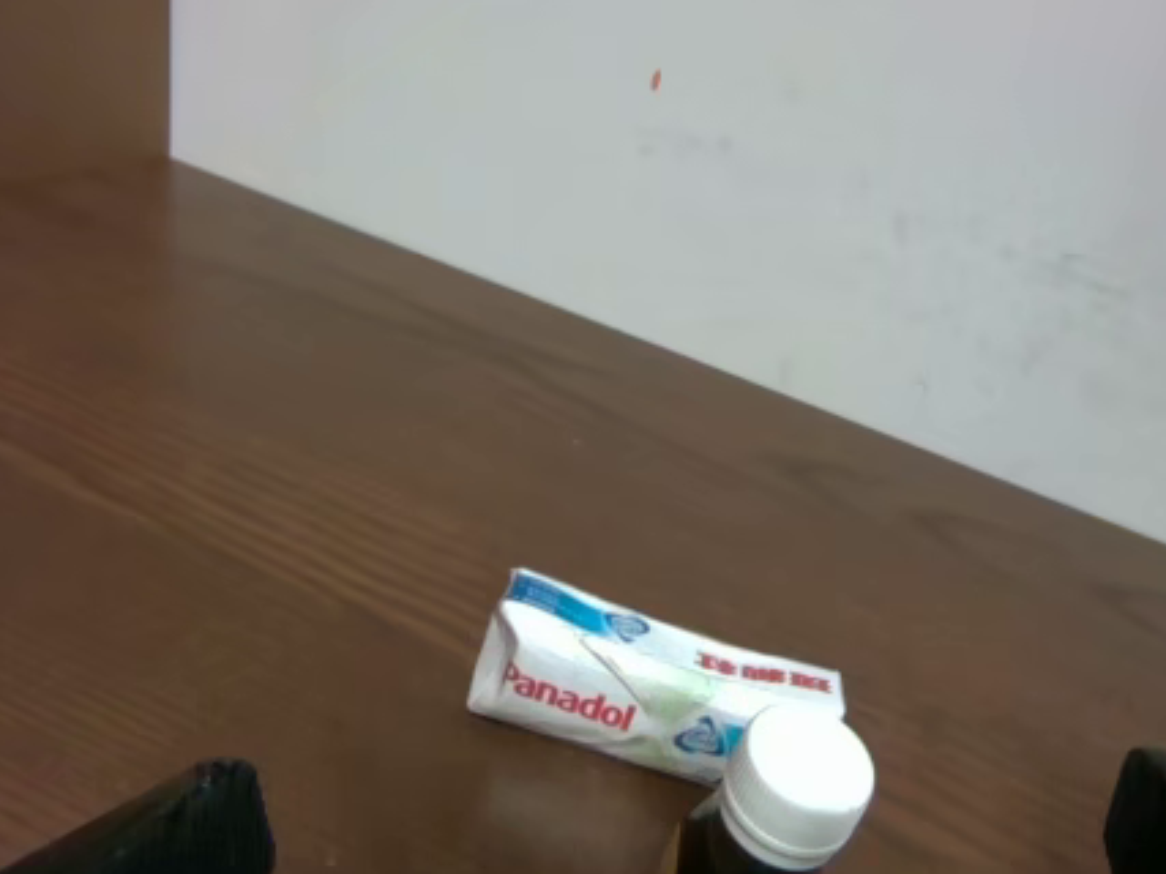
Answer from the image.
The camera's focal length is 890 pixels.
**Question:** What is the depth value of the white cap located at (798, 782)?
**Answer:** 18.3 cm

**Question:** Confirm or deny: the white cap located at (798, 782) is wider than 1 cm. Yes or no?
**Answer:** Yes

